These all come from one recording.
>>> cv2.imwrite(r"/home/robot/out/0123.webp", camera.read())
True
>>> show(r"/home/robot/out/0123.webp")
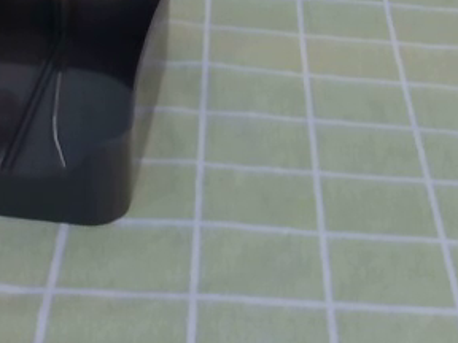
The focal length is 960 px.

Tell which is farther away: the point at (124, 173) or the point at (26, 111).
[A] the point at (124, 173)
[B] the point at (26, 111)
[B] the point at (26, 111)

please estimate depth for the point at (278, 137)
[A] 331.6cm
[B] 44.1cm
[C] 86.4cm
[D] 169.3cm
[B] 44.1cm

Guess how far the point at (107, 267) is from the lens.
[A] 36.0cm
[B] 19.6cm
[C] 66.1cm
[A] 36.0cm

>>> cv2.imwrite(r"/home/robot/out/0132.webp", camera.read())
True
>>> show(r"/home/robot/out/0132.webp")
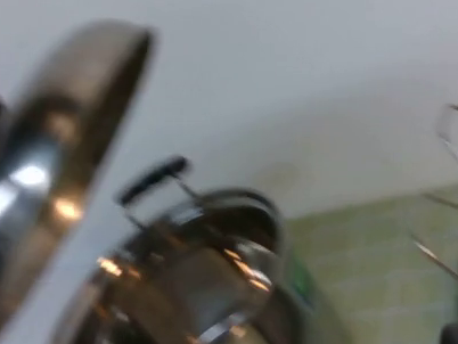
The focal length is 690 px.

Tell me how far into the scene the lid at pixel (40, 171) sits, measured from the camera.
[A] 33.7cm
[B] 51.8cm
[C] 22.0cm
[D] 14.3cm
[A] 33.7cm

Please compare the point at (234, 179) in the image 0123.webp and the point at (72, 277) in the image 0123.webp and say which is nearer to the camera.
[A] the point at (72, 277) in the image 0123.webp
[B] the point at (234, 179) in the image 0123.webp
[A] the point at (72, 277) in the image 0123.webp

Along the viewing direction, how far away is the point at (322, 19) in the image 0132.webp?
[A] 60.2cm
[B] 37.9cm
[A] 60.2cm

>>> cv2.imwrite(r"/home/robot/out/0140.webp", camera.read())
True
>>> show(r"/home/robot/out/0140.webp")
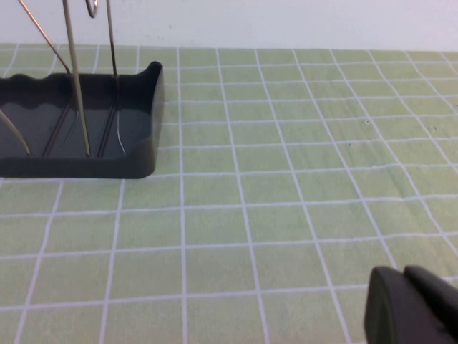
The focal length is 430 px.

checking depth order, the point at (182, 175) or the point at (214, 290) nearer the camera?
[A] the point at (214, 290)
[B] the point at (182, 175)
[A] the point at (214, 290)

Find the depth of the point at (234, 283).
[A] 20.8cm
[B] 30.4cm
[B] 30.4cm

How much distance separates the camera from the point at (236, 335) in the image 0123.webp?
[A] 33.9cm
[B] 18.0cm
[A] 33.9cm

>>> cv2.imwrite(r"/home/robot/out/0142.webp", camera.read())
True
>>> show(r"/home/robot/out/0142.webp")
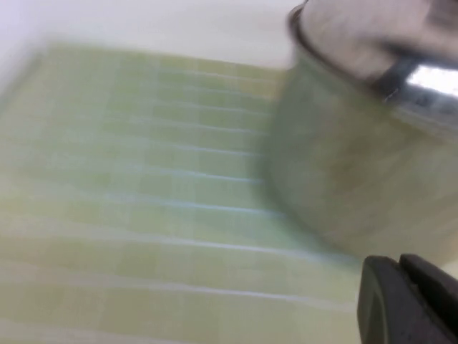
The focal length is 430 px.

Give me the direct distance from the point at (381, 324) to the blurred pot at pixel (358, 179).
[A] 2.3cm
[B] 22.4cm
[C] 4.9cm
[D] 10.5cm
[B] 22.4cm

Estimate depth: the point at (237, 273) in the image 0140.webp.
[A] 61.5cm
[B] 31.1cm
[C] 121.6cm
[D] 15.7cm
[B] 31.1cm

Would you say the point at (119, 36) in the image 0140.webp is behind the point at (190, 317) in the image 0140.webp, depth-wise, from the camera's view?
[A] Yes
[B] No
[A] Yes

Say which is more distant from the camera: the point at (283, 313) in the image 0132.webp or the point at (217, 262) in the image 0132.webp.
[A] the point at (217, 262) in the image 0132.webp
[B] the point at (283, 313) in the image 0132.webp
[A] the point at (217, 262) in the image 0132.webp

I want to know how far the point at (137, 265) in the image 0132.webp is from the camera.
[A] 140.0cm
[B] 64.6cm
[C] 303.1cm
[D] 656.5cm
[B] 64.6cm

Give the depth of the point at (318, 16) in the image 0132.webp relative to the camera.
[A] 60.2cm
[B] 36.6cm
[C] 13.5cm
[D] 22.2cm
[A] 60.2cm

